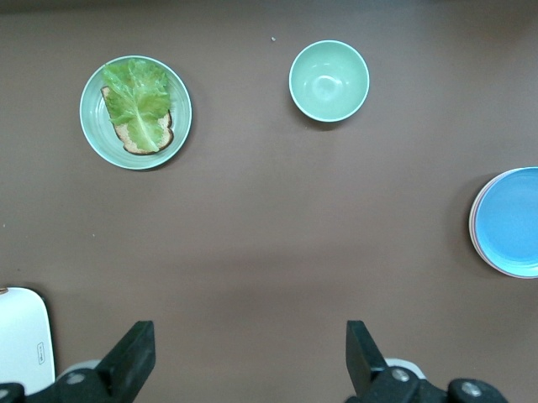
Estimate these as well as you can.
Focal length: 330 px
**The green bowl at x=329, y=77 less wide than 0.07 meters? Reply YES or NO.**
NO.

